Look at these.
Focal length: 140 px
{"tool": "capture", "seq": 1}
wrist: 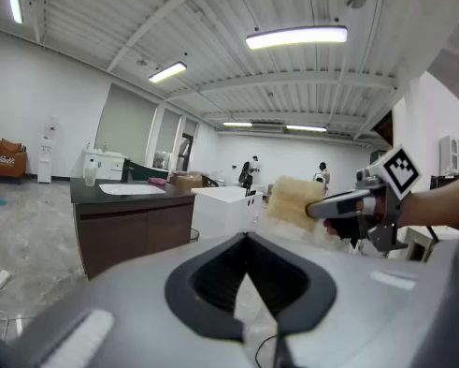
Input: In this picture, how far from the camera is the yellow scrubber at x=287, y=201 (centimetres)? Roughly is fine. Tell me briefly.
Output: Estimated at 23 centimeters.
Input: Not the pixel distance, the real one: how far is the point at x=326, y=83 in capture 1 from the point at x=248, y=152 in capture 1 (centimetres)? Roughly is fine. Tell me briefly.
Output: roughly 393 centimeters
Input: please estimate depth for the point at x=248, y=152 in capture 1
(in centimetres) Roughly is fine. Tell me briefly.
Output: 562 centimeters or so.
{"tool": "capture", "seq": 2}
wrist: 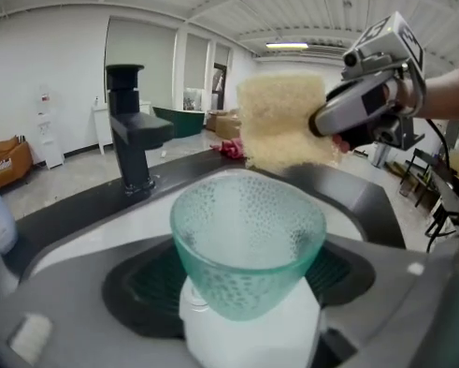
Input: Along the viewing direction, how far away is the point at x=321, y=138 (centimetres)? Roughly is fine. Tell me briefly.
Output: Roughly 11 centimeters from the viewpoint.
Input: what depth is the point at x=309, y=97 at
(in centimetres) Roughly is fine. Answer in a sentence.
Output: Its depth is about 10 centimeters.
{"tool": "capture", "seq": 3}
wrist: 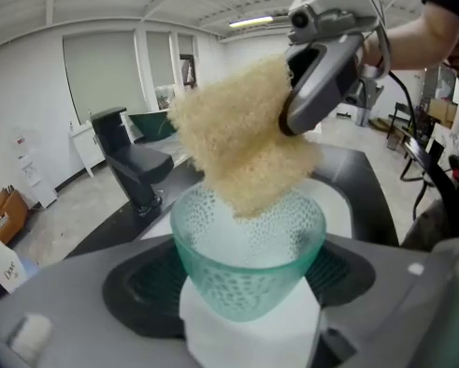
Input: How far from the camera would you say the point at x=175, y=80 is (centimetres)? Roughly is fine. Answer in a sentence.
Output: The point at x=175, y=80 sits about 318 centimeters away.
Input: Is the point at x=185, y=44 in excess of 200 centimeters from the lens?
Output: yes
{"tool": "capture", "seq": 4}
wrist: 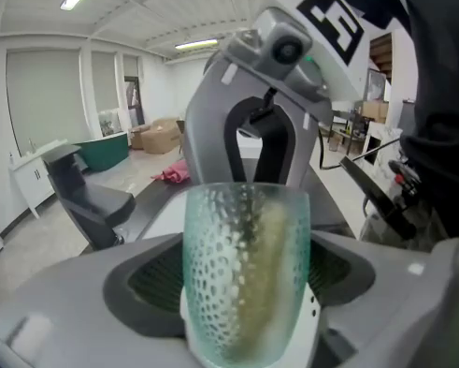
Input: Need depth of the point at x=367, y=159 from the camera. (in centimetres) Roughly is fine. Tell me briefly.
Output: Approximately 165 centimeters.
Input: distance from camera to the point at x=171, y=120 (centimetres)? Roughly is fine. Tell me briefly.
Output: Depth: 304 centimeters.
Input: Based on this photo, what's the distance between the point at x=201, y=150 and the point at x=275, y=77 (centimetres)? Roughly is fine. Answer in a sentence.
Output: I'd say 6 centimeters.
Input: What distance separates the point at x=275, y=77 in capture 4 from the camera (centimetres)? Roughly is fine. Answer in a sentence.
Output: The depth is 7 centimeters.
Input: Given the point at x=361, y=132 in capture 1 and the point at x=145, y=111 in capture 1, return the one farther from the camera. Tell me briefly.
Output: the point at x=145, y=111 in capture 1
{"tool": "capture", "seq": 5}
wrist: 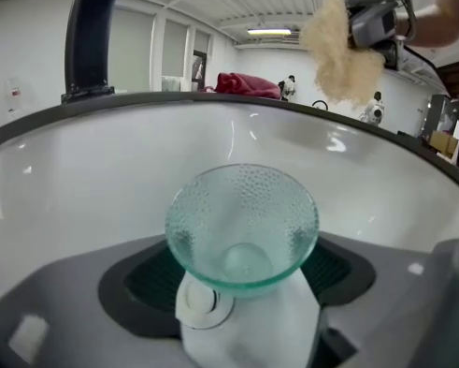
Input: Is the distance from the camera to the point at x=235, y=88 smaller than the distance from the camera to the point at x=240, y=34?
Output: yes
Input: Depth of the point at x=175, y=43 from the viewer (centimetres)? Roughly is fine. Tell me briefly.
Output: About 240 centimeters.
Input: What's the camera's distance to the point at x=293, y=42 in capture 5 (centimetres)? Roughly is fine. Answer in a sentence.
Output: That's 255 centimeters.
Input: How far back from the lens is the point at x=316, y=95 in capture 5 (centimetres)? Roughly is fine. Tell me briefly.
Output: About 326 centimeters from the camera.
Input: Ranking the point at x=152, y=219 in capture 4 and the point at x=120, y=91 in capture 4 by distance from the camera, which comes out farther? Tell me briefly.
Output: Farther: the point at x=120, y=91 in capture 4
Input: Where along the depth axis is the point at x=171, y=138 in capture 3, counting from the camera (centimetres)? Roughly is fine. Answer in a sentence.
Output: It's about 289 centimeters away.
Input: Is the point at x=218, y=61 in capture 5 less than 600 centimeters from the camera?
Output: yes
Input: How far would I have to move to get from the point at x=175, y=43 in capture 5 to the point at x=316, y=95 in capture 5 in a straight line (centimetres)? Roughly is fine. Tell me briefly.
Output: Roughly 419 centimeters in a straight line.
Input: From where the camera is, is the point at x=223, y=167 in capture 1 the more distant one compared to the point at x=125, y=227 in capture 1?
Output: yes
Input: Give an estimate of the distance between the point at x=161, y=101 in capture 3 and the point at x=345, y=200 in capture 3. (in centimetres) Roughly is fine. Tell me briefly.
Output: Roughly 414 centimeters.
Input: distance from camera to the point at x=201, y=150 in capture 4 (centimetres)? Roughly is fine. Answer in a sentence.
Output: It's about 7 centimeters away.
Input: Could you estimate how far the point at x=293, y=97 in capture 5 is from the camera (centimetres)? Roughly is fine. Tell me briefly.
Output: About 364 centimeters.
